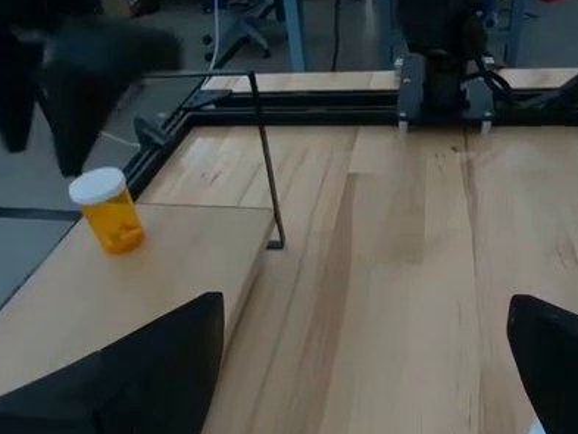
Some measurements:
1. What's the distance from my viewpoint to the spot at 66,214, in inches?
84 in
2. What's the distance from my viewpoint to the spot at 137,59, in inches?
9 in
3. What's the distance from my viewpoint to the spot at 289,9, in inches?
99 in
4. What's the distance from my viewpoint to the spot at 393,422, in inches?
13 in
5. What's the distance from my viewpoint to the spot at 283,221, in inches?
21 in
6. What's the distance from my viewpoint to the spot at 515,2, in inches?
89 in
